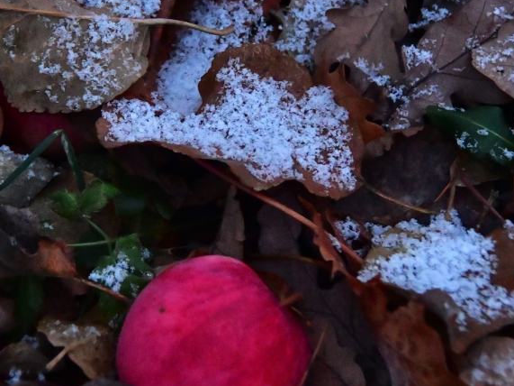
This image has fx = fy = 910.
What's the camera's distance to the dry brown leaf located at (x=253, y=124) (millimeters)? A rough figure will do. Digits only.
316
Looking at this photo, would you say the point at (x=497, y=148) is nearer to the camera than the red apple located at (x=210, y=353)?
No
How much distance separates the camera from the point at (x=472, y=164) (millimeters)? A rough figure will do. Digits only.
318
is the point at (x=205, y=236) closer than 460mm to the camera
Yes
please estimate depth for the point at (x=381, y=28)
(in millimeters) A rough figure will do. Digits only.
332
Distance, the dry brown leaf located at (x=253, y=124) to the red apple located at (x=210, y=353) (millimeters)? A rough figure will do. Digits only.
82
